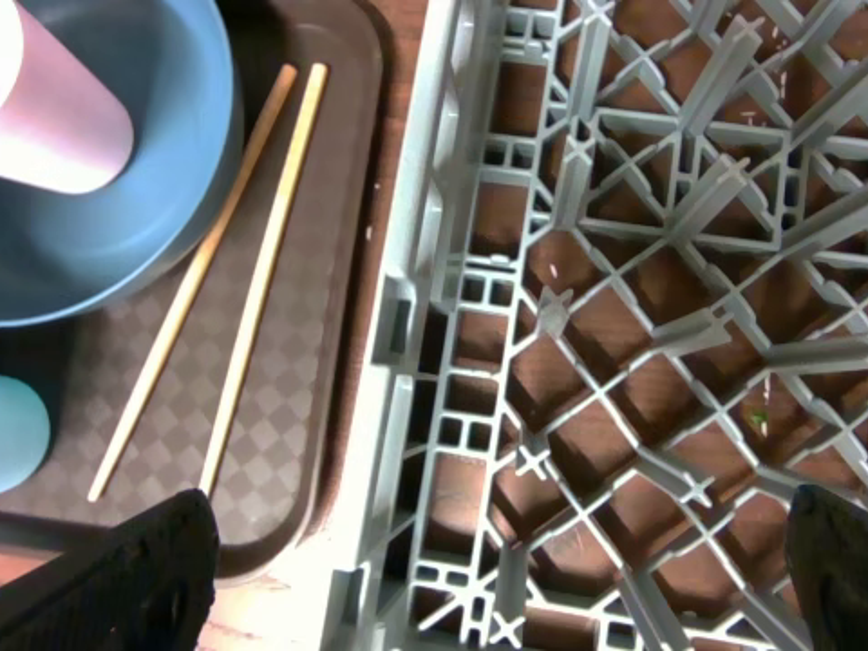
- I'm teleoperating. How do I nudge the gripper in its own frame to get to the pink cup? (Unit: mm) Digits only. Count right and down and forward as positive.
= (-187, -49, 171)
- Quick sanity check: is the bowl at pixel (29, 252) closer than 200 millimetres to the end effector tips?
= no
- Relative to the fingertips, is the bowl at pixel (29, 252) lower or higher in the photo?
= higher
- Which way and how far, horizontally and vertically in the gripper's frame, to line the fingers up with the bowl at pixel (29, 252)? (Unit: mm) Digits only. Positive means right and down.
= (-241, 22)
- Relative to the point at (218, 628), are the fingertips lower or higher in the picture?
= higher
